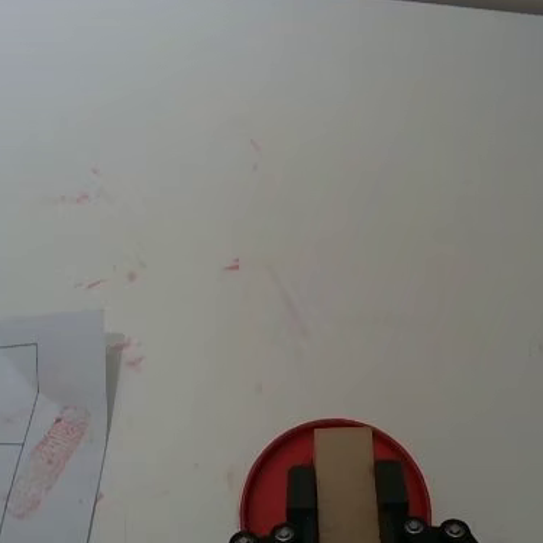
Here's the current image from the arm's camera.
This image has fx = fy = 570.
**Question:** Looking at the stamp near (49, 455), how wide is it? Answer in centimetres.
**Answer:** 1.4 centimetres.

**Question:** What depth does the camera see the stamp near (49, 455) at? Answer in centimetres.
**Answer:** 20.4 centimetres.

